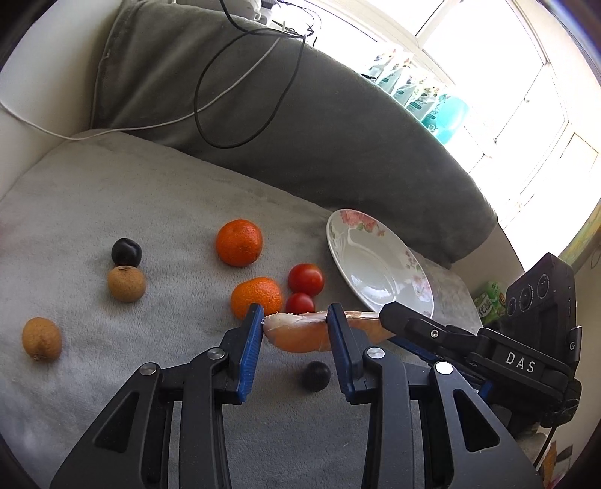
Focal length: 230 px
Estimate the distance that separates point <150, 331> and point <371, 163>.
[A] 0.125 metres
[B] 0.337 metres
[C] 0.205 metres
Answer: B
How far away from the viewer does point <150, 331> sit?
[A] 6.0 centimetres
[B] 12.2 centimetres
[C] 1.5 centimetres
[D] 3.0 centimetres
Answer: B
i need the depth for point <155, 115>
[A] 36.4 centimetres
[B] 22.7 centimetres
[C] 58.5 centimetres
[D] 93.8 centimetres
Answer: B
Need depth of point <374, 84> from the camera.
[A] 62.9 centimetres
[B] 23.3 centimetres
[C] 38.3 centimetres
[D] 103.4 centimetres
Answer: B
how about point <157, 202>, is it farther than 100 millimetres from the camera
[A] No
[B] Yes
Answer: B
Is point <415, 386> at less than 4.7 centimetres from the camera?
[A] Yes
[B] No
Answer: B
